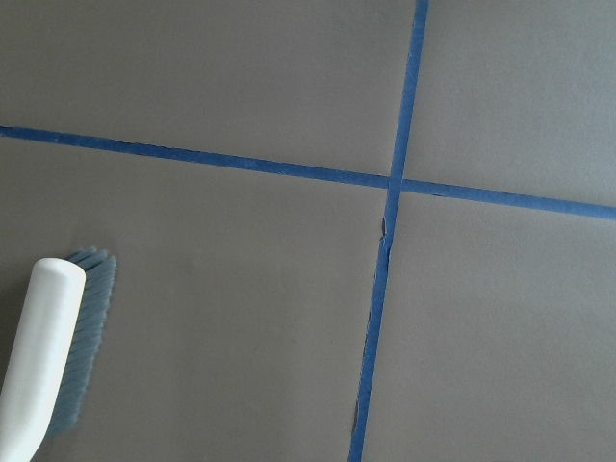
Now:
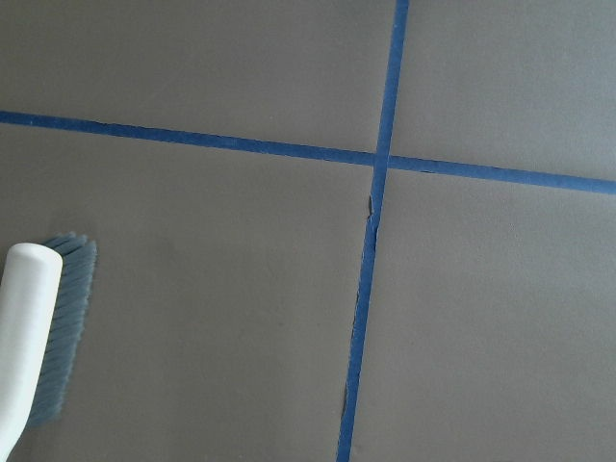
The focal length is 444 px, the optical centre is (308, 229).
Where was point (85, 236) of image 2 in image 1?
[105, 251]
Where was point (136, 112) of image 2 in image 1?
[158, 132]
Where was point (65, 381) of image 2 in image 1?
[82, 393]
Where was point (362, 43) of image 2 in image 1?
[378, 70]
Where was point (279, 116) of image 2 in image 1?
[297, 139]
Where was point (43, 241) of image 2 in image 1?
[66, 256]
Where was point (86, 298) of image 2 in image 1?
[105, 312]
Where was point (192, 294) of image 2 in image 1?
[208, 309]
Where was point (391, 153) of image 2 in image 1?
[404, 177]
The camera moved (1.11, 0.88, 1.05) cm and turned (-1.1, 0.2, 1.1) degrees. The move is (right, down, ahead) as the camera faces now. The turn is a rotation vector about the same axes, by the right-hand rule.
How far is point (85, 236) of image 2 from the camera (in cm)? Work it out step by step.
In image 1: (105, 251)
Lens distortion: small
Corrected for the turn = (105, 251) rotated by (1.1, -0.2, -1.1) degrees = (104, 246)
Shift in x = 104 − 85 = 19 px
Pixels from centre = 104 − 308 = -204 px
Depth = (focal length × move right − pixels from centre × move ahead) / shift = (444 × 1.11 − (-204) × 1.05) / 19 = (492.84 − (-214.2)) / 19 = 707.04 / 19 = 37.2 cm
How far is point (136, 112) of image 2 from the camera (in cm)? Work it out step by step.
In image 1: (158, 132)
Lens distortion: small
Corrected for the turn = (158, 132) rotated by (1.1, -0.2, -1.1) degrees = (154, 126)
Shift in x = 154 − 136 = 18 px
Pixels from centre = 154 − 308 = -154 px
Depth = (focal length × move right − pixels from centre × move ahead) / shift = (444 × 1.11 − (-154) × 1.05) / 18 = (492.84 − (-161.7)) / 18 = 654.54 / 18 = 36.4 cm
